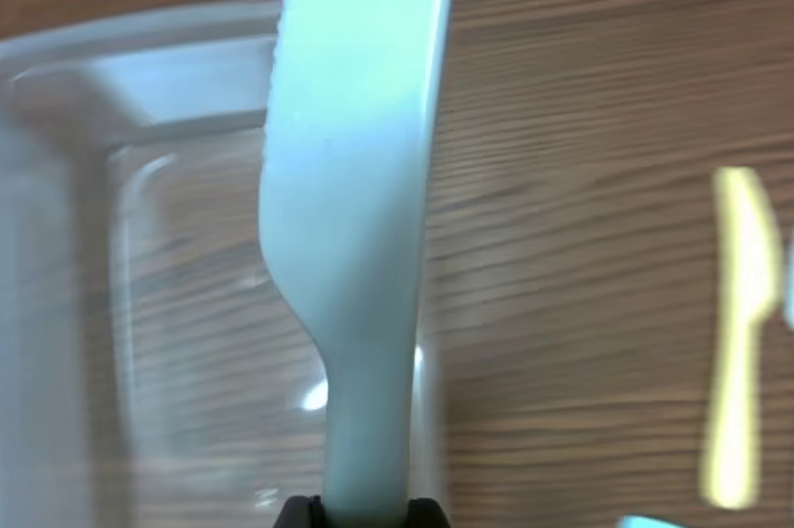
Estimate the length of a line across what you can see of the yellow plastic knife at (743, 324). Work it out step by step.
Real size ≈ 17.5 cm
Edge pixels: (735, 508), (750, 171)
Size in the image = √((750 - 735)² + (508 - 171)²) = 337 px
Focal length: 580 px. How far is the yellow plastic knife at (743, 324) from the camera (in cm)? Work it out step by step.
Distance = focal length · real size / size in the image = 580 · 17.5 / 337 = 30.1 cm
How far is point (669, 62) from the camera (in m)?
0.30
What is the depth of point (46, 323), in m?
0.34
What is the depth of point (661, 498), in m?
0.30
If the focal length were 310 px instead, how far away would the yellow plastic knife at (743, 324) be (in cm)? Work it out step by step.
Distance = focal length · real size / size in the image = 310 · 17.5 / 337 = 16.1 cm
